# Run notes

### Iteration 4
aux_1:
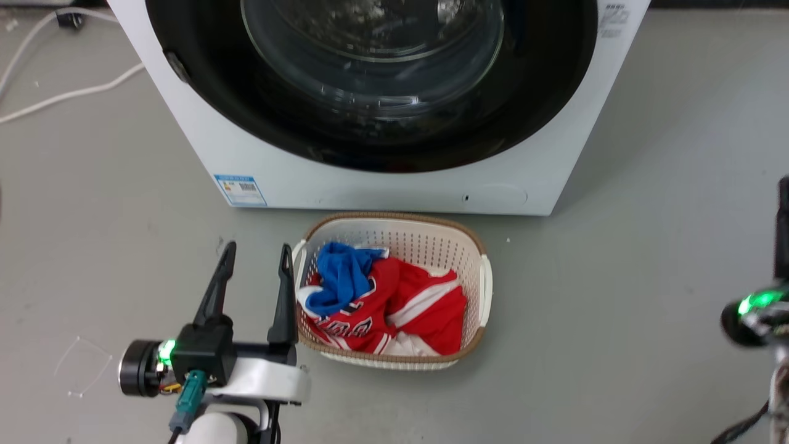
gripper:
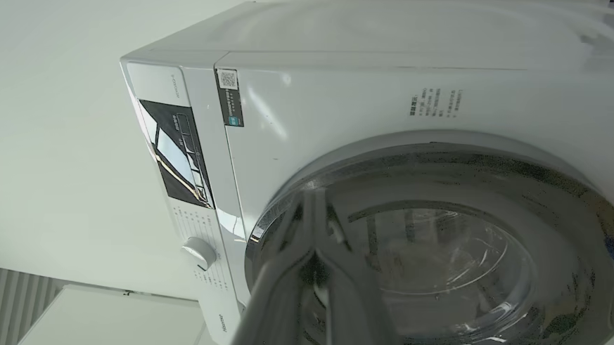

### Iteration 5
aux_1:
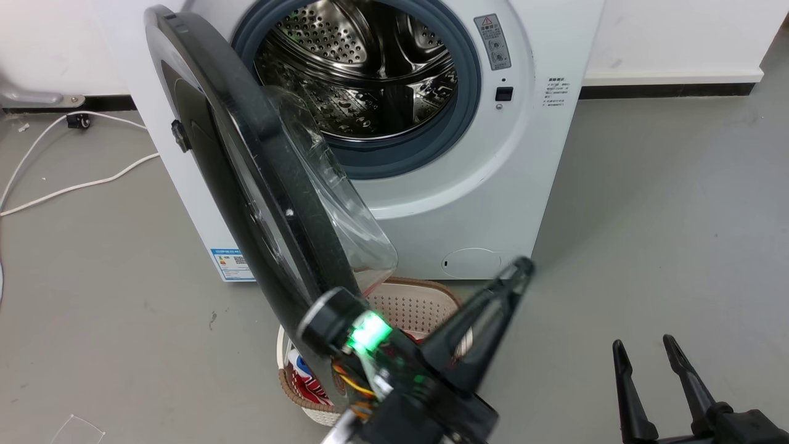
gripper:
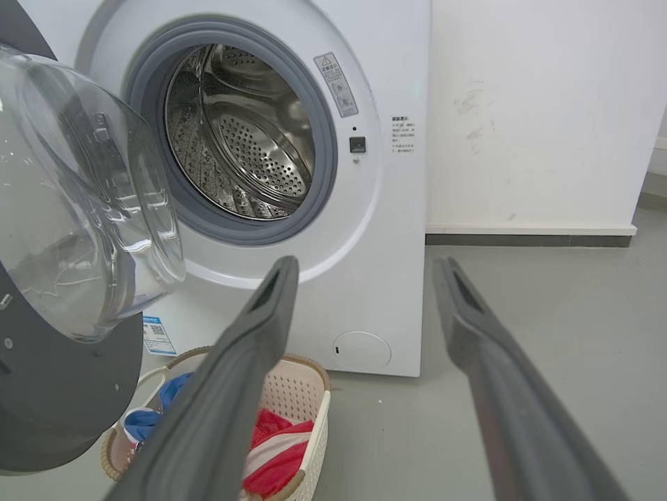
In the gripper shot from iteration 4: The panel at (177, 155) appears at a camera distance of 45.0 centimetres.
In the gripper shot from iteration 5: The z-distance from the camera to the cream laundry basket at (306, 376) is 59.9 centimetres.
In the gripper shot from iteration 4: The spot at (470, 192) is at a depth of 34.6 centimetres.
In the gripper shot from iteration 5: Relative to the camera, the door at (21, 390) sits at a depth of 23.1 centimetres.
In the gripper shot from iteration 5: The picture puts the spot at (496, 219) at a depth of 108.8 centimetres.
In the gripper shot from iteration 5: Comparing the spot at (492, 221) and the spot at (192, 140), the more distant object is the spot at (492, 221).
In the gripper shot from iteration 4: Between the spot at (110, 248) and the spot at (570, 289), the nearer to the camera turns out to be the spot at (570, 289).
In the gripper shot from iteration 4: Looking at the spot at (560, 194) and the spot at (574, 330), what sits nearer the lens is the spot at (560, 194).
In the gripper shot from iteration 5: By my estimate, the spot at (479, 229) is 111.1 centimetres from the camera.
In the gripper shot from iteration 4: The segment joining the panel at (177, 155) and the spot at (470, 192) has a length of 34.8 centimetres.
